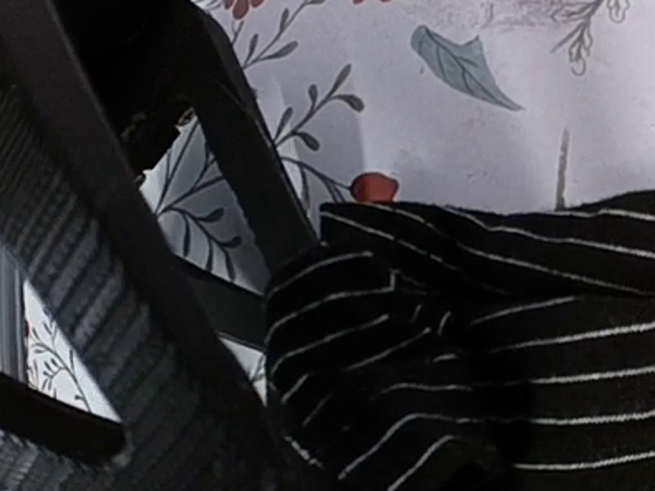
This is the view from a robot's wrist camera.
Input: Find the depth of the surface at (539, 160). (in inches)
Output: 3.8 in
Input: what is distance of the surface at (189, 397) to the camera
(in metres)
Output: 0.043 m
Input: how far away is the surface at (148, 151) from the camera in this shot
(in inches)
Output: 4.6 in
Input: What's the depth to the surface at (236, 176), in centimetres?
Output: 10.7 cm
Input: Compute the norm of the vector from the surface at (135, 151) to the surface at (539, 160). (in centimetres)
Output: 8.1 cm
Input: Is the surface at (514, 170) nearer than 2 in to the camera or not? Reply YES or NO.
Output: NO
